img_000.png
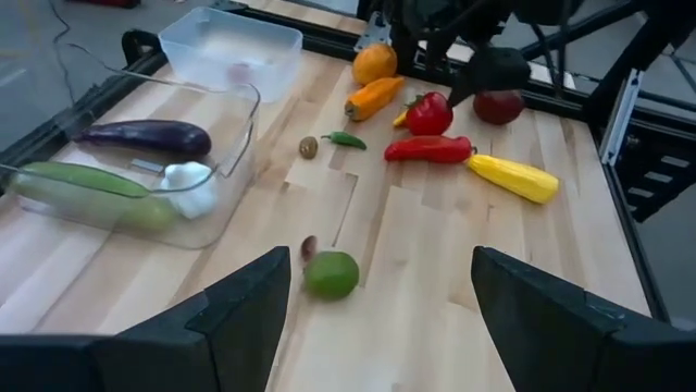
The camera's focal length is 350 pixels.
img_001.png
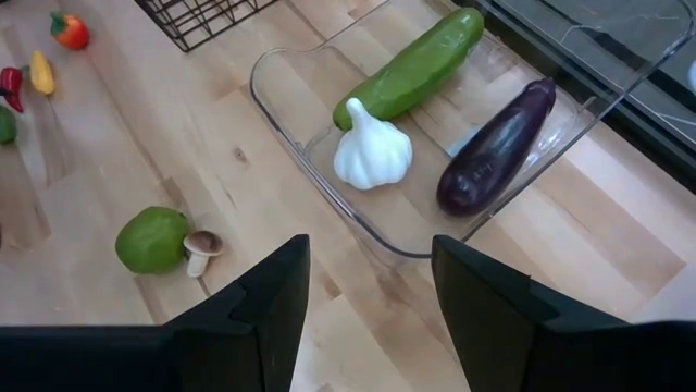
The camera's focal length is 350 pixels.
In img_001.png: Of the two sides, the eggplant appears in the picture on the right.
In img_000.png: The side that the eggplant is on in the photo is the left.
